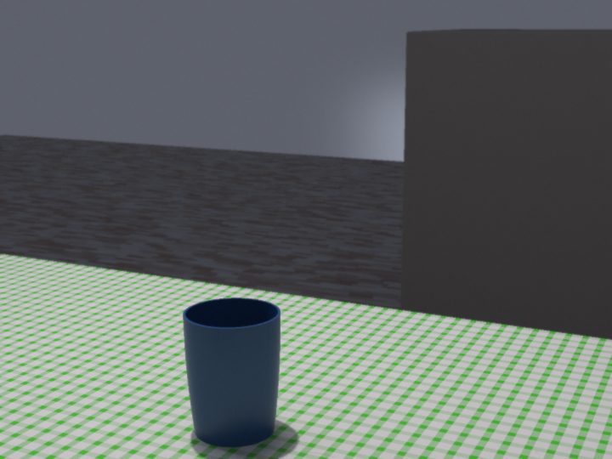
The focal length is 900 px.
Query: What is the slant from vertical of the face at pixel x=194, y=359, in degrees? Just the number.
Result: 2
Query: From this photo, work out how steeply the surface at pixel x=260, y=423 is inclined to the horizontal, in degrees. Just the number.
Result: 84
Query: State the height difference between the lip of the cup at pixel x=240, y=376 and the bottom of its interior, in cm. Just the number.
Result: 5.3
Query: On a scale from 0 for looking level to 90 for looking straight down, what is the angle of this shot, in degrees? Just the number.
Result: 13
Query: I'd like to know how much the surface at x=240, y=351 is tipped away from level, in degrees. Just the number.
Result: 89
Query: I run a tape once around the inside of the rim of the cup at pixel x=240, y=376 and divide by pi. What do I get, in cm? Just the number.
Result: 4.4
